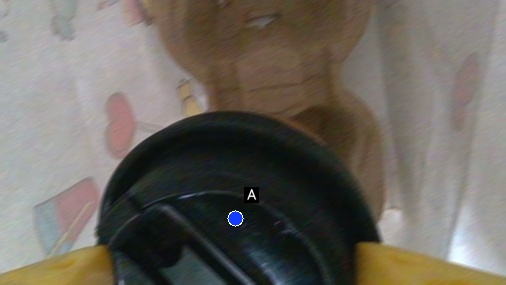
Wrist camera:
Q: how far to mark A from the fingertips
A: 1.5 centimeters
